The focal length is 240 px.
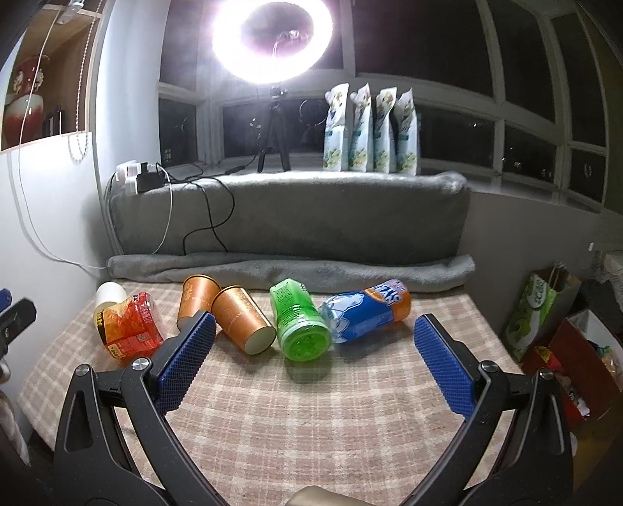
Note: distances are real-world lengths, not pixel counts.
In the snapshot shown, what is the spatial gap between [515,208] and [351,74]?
0.941 metres

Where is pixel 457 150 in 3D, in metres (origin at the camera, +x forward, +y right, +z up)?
(1.048, 0.777, 0.514)

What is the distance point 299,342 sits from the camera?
26.5 centimetres

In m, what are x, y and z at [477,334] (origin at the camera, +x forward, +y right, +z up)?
(0.288, 0.253, -0.136)

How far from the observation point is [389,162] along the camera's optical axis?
1.756 ft

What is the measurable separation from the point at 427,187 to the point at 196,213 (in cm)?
44.3

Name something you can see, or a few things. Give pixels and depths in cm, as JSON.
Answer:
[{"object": "checked tablecloth", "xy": [312, 420], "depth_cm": 20.1}, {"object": "grey blanket", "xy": [288, 269], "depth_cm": 42.4}, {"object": "green cup", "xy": [300, 325], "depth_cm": 26.1}, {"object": "blue cup", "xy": [366, 311], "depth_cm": 29.4}]

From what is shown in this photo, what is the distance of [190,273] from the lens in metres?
0.438

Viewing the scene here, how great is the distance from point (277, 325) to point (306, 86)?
108.6 centimetres

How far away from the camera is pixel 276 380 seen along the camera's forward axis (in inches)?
10.03

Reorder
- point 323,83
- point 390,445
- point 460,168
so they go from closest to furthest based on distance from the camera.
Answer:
1. point 390,445
2. point 323,83
3. point 460,168

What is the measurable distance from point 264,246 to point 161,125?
76.1 centimetres

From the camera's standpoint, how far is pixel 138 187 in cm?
42.1

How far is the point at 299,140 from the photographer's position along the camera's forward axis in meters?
1.119

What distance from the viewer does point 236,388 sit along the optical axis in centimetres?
23.9

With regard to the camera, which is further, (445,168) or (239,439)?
(445,168)

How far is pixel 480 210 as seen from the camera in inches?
15.58

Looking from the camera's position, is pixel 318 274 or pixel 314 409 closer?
pixel 314 409
